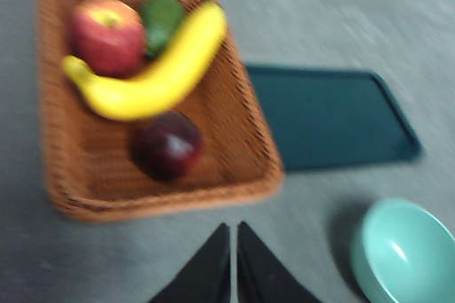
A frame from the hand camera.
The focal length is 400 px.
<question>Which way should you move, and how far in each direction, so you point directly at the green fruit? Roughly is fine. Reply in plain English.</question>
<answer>Move 8 cm left and 4 cm up.</answer>
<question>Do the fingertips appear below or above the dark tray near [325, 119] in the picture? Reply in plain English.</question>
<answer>In the picture, the fingertips are below the dark tray near [325, 119].</answer>
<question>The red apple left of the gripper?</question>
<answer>yes</answer>
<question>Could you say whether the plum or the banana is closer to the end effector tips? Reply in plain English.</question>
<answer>Closer one's the plum.</answer>
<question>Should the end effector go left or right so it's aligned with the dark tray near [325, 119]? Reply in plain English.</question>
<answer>The dark tray? right.</answer>
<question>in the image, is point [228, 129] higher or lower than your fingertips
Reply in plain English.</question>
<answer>In the image, point [228, 129] appears higher than the fingertips.</answer>
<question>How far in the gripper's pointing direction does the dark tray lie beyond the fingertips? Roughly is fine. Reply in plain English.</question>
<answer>39 cm forward.</answer>
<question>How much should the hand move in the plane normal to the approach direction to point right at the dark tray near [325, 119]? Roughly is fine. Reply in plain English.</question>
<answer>Move 12 cm right and 9 cm down.</answer>
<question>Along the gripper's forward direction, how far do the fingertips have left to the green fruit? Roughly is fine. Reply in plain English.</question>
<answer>33 cm along the approach axis.</answer>
